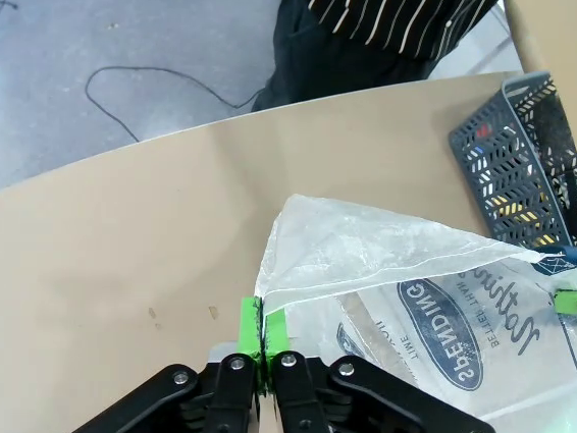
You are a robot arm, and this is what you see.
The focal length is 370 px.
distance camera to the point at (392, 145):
44.6cm
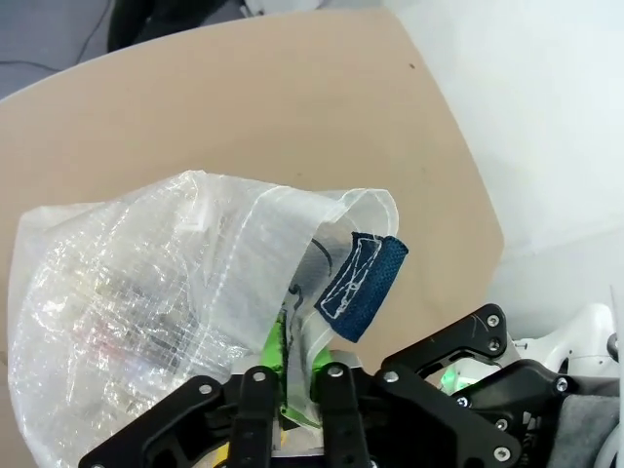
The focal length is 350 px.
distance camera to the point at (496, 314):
12.7cm
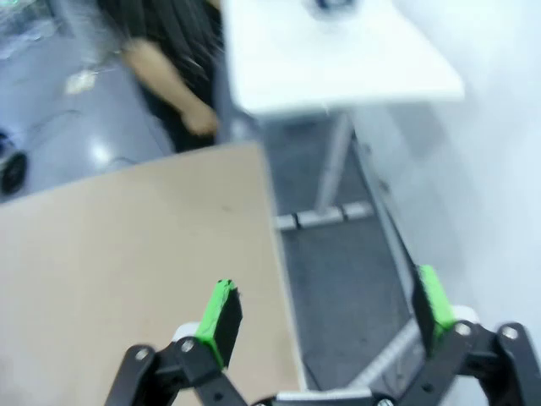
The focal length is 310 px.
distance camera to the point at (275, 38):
72.7cm
